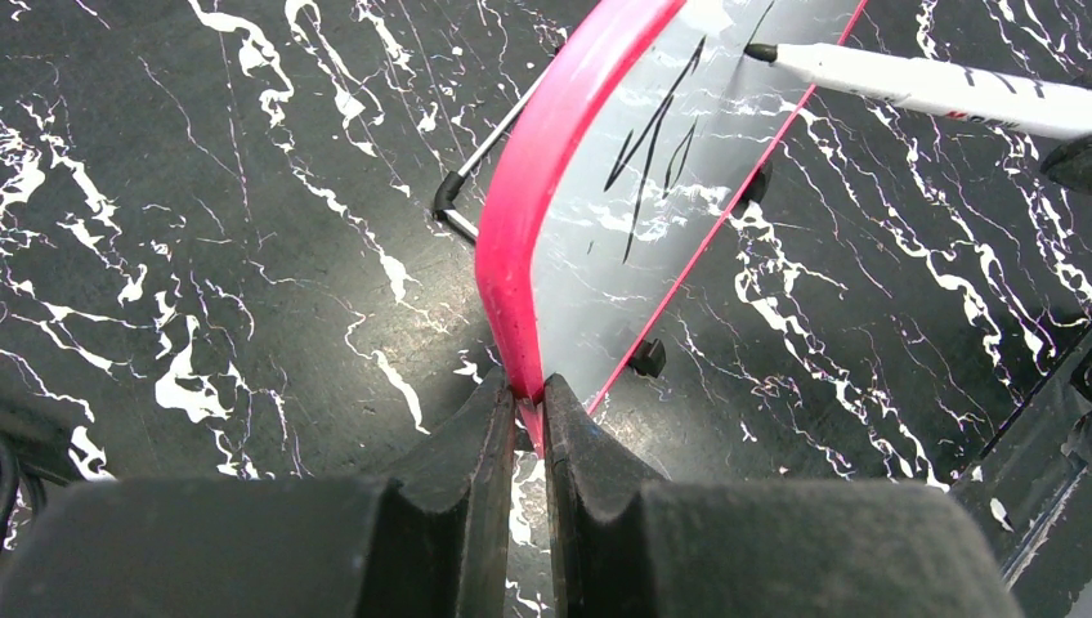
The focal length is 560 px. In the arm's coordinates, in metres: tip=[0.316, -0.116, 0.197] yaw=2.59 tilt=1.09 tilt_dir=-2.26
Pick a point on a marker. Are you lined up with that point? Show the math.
Marker: pixel (941, 89)
Going straight down, the gripper lands at: (454, 403)
Gap right in the picture: about 0.073 m
Gap up in the picture: about 0.057 m
Picture right, in the arm's axes = (cos(yaw), sin(yaw)) = (cos(2.59), sin(2.59)) = (-0.852, 0.524)
Picture up, in the arm's axes = (-sin(yaw), cos(yaw)) = (-0.524, -0.852)
Move = gap right * picture right + gap up * picture up = 0.073 * (-0.852, 0.524) + 0.057 * (-0.524, -0.852) = (-0.092, -0.010) m
New position = tip + move = (0.316, -0.116) + (-0.092, -0.010) = (0.224, -0.126) m
Length of the move = sqrt((-0.092)^2 + (-0.010)^2) = 0.093 m
Lined up (within 0.02 m)? 0.093 >= 0.02, so no
